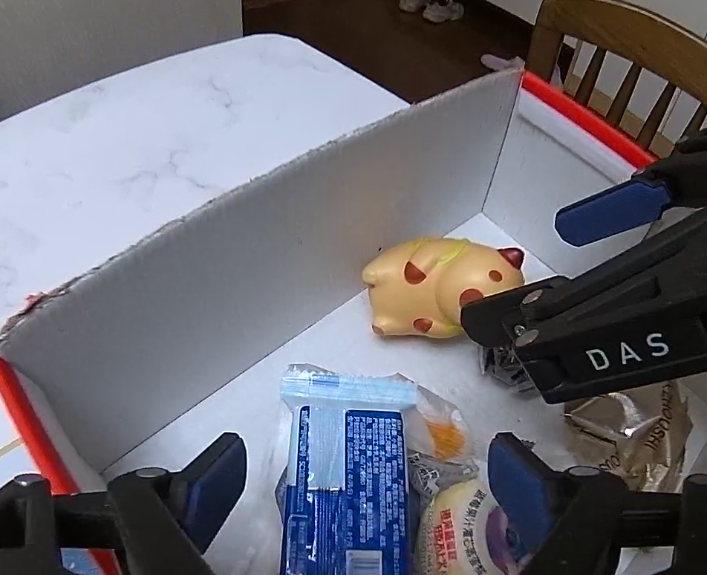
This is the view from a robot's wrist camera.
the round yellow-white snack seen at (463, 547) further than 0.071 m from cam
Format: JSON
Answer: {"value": true}
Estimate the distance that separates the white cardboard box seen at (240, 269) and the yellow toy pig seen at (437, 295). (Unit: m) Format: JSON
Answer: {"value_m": 0.090}
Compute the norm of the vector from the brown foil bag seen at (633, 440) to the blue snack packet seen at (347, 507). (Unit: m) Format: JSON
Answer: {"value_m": 0.129}
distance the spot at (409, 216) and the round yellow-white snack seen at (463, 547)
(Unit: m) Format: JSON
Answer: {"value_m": 0.170}
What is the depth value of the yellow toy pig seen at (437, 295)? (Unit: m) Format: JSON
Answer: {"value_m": 0.250}
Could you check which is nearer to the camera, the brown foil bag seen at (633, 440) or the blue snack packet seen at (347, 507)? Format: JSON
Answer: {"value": "blue snack packet"}
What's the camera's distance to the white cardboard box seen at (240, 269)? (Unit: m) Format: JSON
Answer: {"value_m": 0.218}
